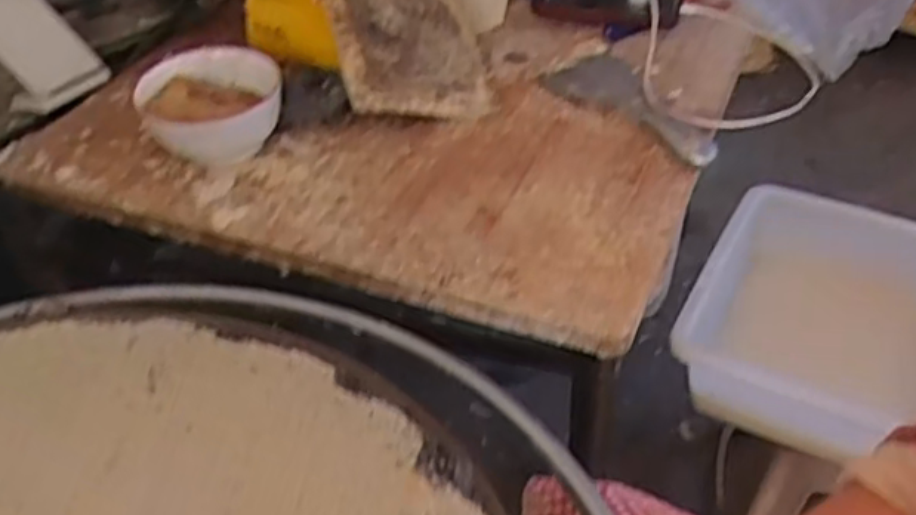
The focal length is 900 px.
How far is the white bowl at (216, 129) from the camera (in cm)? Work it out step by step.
Endpoints: (133, 105), (281, 105)
Physical span ~ 13.1 cm
Span in the image = 281 - 133 = 148 px
Depth = focal length * physical span / span in the image = 900 * 13.1 / 148 = 79.7 cm
